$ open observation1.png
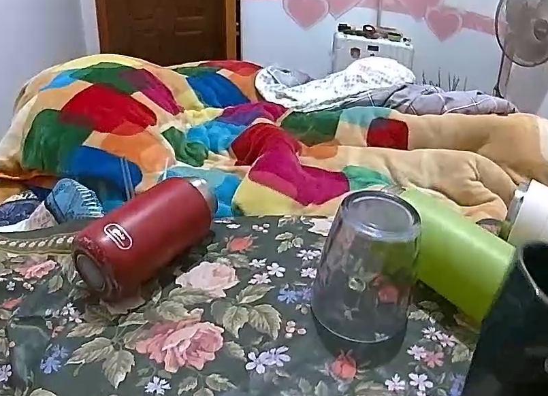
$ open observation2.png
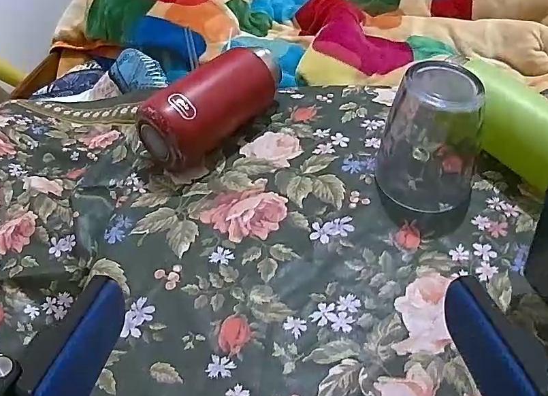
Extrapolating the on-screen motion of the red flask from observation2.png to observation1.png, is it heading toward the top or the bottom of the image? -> the bottom
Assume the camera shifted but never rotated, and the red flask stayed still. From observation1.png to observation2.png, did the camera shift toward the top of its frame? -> no
